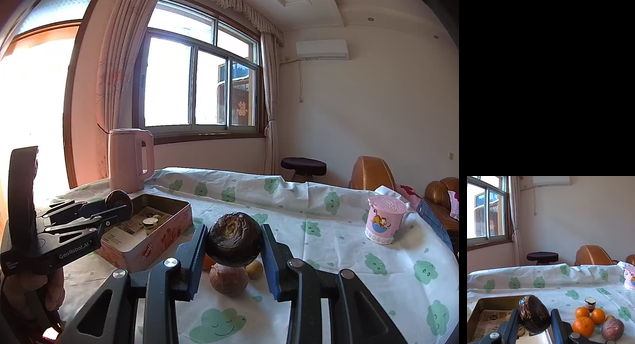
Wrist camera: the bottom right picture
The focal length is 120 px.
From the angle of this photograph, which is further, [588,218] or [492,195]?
[588,218]

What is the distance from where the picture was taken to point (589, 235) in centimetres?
248.2

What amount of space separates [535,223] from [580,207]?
103.3cm

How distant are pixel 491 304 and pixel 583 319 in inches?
8.81

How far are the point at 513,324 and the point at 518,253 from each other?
2364 millimetres

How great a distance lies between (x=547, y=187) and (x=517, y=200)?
0.749m

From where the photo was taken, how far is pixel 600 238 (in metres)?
2.460

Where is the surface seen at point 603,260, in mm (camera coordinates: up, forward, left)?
(12, 1336, -626)

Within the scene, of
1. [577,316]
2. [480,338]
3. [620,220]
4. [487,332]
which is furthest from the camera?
[620,220]

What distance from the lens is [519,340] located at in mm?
185

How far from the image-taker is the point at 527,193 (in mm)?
2444

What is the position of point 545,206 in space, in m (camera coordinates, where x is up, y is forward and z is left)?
(1.179, 2.475, 0.096)

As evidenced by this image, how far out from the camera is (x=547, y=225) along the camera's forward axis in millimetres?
2542

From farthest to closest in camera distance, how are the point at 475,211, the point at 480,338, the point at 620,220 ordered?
the point at 620,220 → the point at 475,211 → the point at 480,338

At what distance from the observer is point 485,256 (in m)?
1.519

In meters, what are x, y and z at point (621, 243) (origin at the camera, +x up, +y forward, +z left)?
(0.438, 2.403, -1.585)

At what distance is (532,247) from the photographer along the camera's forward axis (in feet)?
8.668

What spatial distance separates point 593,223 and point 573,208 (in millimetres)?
526

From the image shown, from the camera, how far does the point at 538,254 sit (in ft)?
7.565

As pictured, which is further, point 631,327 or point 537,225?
point 537,225

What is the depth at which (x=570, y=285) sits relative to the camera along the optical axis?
454 millimetres

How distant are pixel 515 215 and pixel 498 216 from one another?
0.339 meters
